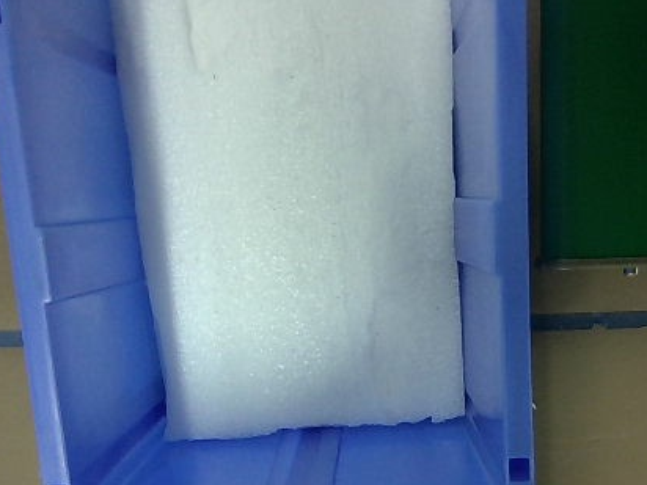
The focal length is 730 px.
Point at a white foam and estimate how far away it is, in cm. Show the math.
Pixel: (286, 83)
Endpoints: (137, 199), (452, 188)
Span in pixels = √((452 − 137)² + (199 − 188)²) = 315 px
Real span ≈ 16.6 cm
Distance from the camera = focal length × real span / span in pixels = 730 × 16.6 / 315 = 38.5 cm
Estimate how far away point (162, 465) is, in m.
0.381
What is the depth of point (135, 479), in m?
0.367
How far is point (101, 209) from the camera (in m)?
0.358
